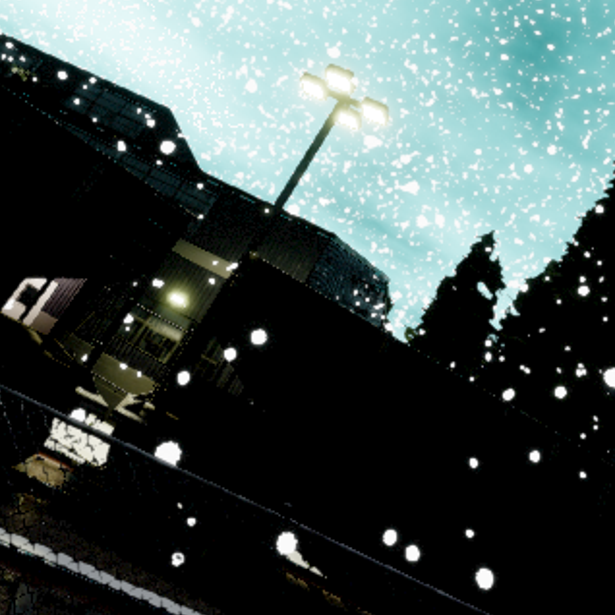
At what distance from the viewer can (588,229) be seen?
23680 mm

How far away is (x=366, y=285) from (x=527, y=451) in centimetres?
1702

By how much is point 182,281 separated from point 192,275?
331mm

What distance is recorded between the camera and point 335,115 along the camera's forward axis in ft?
49.4

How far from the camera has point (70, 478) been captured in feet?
37.2

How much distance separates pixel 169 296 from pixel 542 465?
1246 centimetres

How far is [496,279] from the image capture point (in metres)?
19.6

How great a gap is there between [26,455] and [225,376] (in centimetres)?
951

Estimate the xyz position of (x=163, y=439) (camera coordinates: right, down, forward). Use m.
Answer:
(-2.01, 1.79, 9.73)

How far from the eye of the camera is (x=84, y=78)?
26.1 m

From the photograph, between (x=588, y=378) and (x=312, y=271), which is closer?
(x=312, y=271)

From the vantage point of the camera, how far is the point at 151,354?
19.5 metres

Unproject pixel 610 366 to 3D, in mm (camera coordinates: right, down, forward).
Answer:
(10874, 2045, 21834)

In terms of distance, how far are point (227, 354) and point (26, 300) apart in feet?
55.4

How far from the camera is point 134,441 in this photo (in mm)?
9784

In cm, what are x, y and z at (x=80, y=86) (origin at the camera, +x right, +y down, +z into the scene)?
(-956, -949, 2619)

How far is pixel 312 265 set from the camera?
62.8 feet

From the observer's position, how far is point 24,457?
940 cm

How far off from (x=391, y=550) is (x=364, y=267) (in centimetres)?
1631
